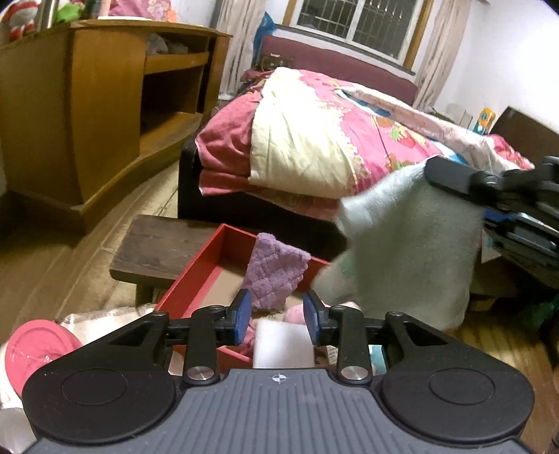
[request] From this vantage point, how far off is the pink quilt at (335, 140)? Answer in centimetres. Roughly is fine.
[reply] The pink quilt at (335, 140) sits about 43 cm away.
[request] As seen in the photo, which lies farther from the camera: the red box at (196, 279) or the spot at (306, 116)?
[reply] That's the spot at (306, 116).
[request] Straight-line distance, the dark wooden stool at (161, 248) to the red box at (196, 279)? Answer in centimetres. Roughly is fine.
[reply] About 12 cm, straight-line.
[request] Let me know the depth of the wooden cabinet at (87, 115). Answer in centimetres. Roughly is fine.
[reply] Depth: 48 cm.
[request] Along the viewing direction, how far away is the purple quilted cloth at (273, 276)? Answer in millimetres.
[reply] Around 342 mm.
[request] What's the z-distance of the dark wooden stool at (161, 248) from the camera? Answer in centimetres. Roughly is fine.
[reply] The dark wooden stool at (161, 248) sits about 42 cm away.
